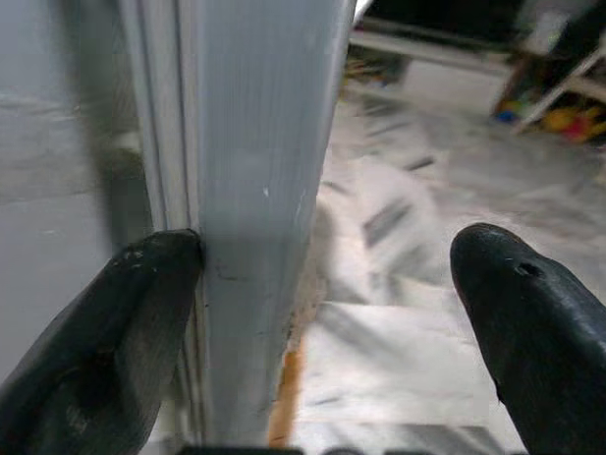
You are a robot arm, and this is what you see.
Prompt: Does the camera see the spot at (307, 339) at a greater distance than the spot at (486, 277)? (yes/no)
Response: Yes

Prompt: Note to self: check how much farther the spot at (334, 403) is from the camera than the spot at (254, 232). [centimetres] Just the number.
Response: 77.3

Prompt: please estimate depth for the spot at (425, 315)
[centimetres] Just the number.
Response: 109.1

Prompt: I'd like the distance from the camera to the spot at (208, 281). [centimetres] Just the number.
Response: 10.7

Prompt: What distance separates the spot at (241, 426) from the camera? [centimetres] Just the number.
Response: 16.5

